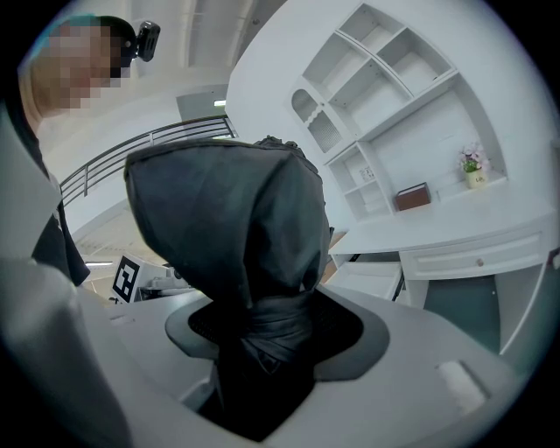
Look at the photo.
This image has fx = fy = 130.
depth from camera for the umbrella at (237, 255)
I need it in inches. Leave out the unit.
2.5
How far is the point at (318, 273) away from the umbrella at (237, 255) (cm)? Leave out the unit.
5.9
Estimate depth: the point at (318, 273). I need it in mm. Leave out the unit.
89
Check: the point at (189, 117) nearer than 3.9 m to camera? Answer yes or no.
yes
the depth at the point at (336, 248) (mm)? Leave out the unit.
699
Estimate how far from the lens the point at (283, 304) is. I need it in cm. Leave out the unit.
7.7
